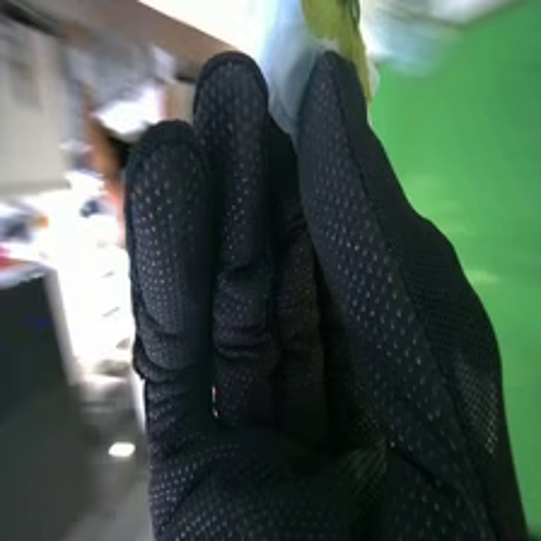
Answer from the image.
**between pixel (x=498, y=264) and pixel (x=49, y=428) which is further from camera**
pixel (x=498, y=264)

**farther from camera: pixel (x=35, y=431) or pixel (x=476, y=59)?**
pixel (x=476, y=59)

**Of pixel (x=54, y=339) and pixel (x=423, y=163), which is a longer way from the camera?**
pixel (x=423, y=163)

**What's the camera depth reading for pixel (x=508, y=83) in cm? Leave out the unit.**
90.9

